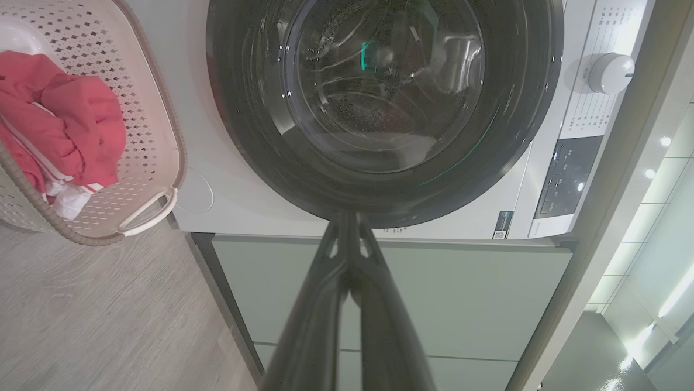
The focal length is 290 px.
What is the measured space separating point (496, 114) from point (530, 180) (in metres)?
0.158

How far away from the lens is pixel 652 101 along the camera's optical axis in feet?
1.335

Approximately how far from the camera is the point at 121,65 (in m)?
0.441

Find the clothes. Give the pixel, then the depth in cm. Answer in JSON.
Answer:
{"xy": [52, 123], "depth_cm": 33.3}

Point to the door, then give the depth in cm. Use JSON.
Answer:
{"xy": [386, 94], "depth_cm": 48.3}

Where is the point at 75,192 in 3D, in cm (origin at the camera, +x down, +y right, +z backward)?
(-0.4, -34.8, -36.4)

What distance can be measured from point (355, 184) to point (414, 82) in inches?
7.72

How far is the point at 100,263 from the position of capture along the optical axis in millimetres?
512

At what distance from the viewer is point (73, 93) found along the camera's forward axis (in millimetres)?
367

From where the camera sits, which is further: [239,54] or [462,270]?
[462,270]

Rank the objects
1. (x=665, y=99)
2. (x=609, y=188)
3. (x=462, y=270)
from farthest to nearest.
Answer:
(x=462, y=270) → (x=609, y=188) → (x=665, y=99)

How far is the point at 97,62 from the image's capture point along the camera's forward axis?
43.8 cm

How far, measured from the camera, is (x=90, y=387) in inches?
18.61

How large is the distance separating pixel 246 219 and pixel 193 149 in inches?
6.81

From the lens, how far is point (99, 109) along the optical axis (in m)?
0.405

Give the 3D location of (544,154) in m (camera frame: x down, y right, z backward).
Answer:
(-0.071, 0.334, -0.469)

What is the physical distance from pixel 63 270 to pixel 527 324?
0.966 m

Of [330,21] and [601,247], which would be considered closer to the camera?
[330,21]

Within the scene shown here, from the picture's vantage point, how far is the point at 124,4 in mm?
389
